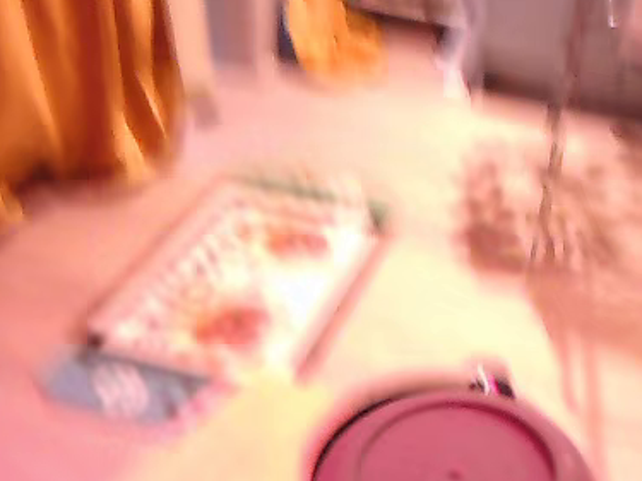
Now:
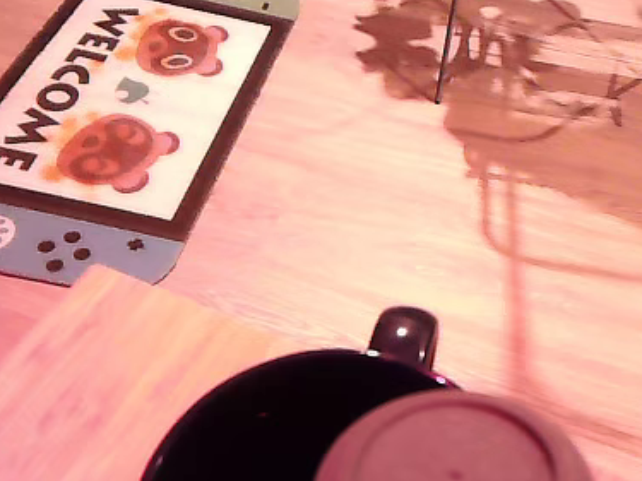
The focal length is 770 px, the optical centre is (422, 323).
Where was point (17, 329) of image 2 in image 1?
[131, 476]
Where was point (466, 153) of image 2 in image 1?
[548, 341]
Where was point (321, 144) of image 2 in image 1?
[414, 328]
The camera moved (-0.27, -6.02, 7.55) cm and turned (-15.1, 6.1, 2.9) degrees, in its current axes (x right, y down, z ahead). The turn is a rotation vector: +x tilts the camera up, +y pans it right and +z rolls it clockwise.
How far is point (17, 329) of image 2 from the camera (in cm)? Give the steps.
Match in image 1: (131, 476)
Lens distortion: small
Without the rotation = (131, 476) rotated by (15.1, -6.1, -2.9) degrees = (43, 290)
Shift in y = 290 − 329 = -39 px
Pixels from centre = 290 − 323 = -33 px
Depth = (focal length × move down − pixels from centre × move ahead) / shift = (770 × (-6.02) − (-33) × 7.55) / (-39) = (-4635.4 − (-249.15)) / (-39) = -4386.25 / (-39) = 112.5 cm
